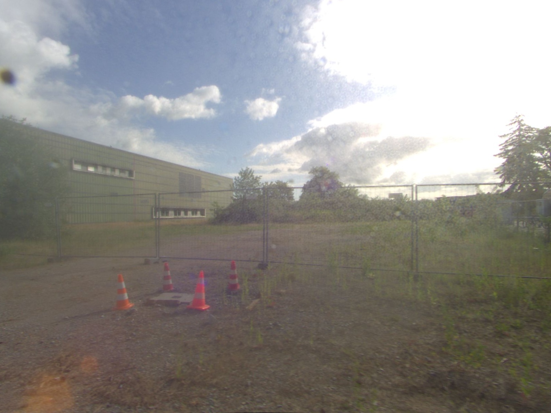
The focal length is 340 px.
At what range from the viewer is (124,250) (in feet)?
42.8

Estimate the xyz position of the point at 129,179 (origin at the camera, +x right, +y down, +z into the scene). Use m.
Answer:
(-21.02, -3.77, 47.85)

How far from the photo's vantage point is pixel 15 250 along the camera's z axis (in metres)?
11.7

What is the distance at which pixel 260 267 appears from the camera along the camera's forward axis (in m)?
8.23

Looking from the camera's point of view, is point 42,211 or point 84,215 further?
point 84,215

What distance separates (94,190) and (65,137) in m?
6.93

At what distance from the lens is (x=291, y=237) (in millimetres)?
19809

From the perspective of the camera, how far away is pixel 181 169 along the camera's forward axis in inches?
2426

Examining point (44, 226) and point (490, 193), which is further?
point (490, 193)

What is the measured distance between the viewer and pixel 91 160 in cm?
4125

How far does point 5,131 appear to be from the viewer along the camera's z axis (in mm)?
17002

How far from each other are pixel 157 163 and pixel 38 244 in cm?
4196

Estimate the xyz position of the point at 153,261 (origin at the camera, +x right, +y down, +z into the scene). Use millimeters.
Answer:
(-3522, 1523, 9616)

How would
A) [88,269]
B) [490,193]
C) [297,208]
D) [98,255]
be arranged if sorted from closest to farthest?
[88,269] < [98,255] < [490,193] < [297,208]

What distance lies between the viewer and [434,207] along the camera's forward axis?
68030 millimetres

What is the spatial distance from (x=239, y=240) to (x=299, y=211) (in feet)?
139

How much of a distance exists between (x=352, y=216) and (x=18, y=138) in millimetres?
48427

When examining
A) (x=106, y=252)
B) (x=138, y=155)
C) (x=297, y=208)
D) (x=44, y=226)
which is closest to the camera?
(x=106, y=252)

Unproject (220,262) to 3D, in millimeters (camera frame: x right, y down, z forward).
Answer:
(-1607, 1563, 9737)

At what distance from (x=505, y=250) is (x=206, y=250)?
429 inches

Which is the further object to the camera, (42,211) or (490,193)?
(490,193)

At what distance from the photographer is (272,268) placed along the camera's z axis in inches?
316

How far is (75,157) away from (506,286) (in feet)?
143
